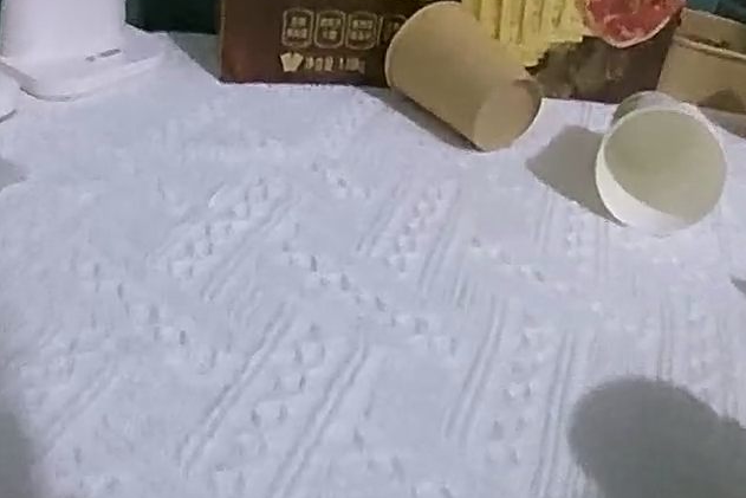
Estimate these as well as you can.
[request] Which thirds line would the white cup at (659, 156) have to cross the centre of the frame to reach: left or right?
A. left
B. right
[reply] A
[request] A point one quarter of the way from the white desk lamp toward the white cup lies on which side of the white desk lamp, left or right?
A. right
B. left
[reply] A
